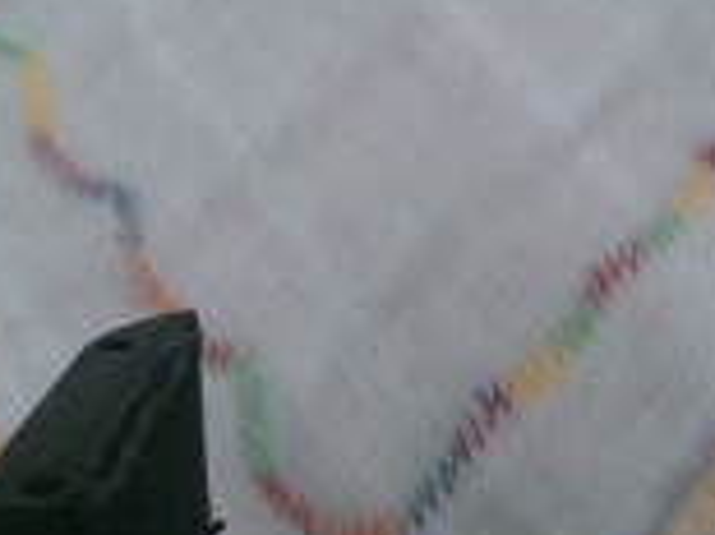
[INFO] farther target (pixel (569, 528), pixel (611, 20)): Pixel (611, 20).
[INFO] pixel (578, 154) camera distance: 6.5 inches.
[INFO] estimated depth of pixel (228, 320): 5.8 inches.
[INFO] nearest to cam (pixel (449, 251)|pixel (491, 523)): Pixel (491, 523).
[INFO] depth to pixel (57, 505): 2.6 inches.
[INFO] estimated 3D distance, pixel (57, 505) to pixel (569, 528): 3.4 inches.
